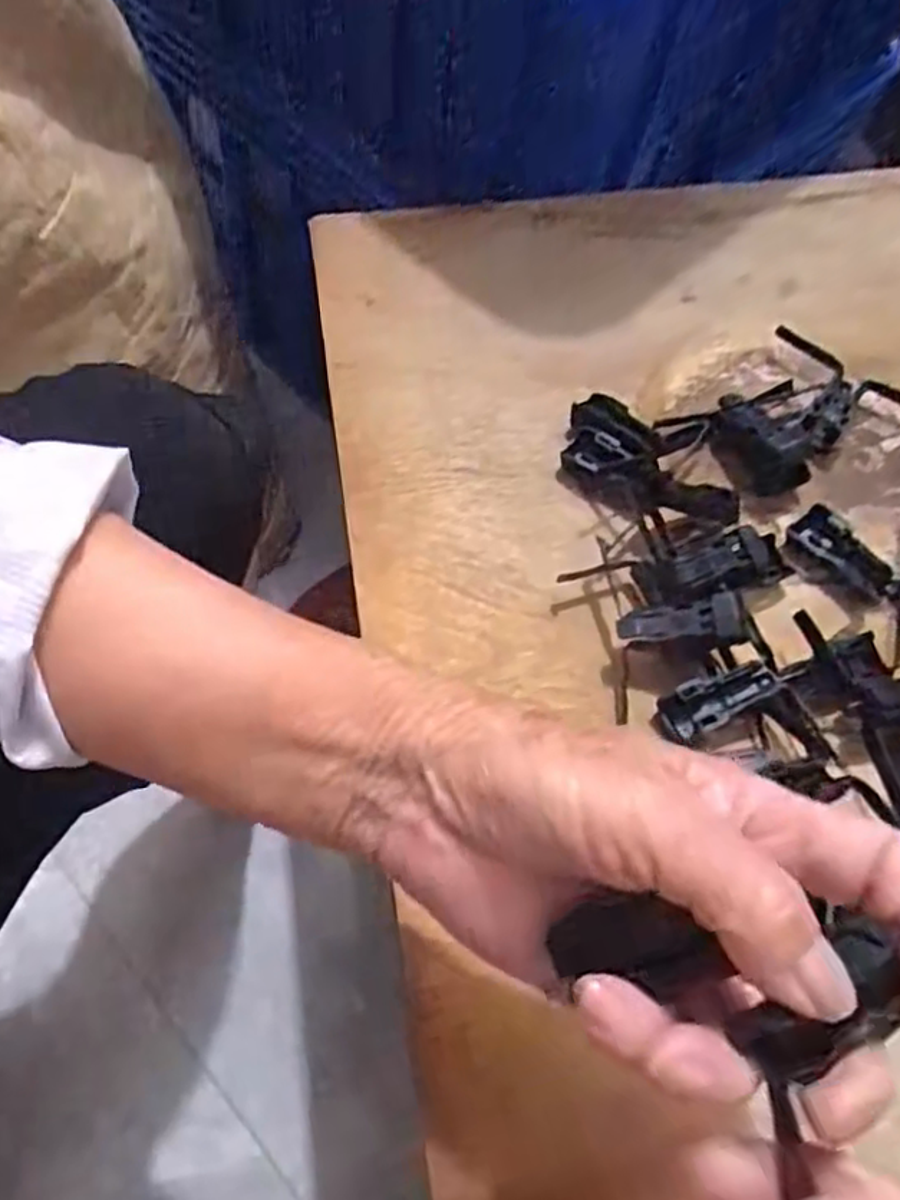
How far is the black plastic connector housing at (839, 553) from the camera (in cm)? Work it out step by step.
Endpoints: (796, 520), (880, 601)
Real size ≈ 5.1 cm
Size in the image = √((880 − 796)² + (601 − 520)²) = 117 px
Focal length ≈ 860 px
Distance = focal length × real size / size in the image = 860 × 5.1 / 117 = 37.5 cm
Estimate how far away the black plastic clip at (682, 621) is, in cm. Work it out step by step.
Endpoints: (615, 633), (746, 616)
Real size ≈ 5.3 cm
Size in the image = √((746 − 615)² + (633 − 616)²) = 132 px
Distance = focal length × real size / size in the image = 860 × 5.3 / 132 = 34.5 cm
